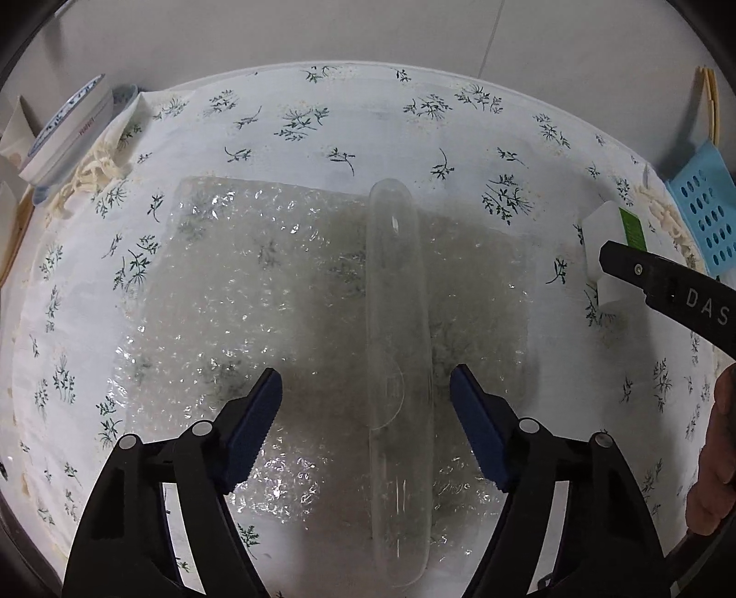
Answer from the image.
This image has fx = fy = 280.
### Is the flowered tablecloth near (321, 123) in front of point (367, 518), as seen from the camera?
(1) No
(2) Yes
(1)

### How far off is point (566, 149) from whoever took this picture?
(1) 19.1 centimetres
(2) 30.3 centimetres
(1)

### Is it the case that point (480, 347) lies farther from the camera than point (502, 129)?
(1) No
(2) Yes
(1)

